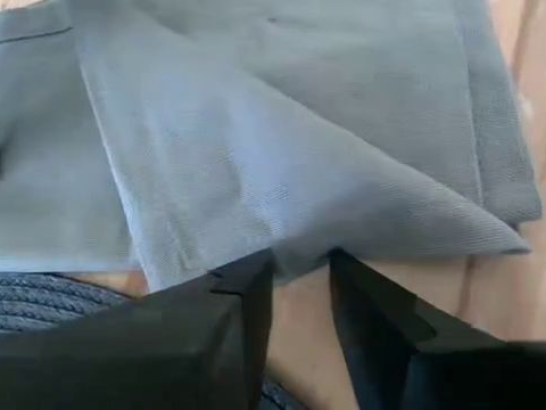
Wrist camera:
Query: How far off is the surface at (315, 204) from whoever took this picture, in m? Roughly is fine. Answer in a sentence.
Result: From the lens, the surface at (315, 204) is about 0.11m away.
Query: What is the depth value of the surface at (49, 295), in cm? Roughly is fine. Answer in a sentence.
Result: The depth of the surface at (49, 295) is 12cm.
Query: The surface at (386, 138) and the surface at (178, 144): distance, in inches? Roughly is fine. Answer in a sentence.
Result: The 3D distance between the surface at (386, 138) and the surface at (178, 144) comes to 3in.
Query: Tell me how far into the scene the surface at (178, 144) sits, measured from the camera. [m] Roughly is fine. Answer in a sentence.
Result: Seen from the camera, the surface at (178, 144) lies at a depth of 0.12m.
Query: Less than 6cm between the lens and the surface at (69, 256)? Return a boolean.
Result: false
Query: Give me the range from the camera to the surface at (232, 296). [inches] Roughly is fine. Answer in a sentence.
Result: Along the camera's viewing axis, the surface at (232, 296) is 3in out.
